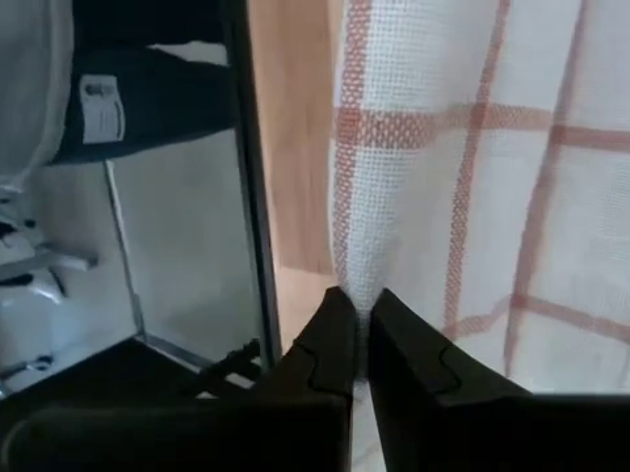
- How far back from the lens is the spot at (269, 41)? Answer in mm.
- Estimated at 218 millimeters.
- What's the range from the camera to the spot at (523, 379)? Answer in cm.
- Approximately 17.6 centimeters.
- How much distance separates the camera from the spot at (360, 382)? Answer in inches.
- That's 3.6 inches.
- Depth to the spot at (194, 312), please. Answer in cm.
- Roughly 159.2 centimeters.
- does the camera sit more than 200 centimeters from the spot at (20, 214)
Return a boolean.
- True
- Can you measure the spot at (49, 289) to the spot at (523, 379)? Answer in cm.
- Looks like 282.0 centimeters.
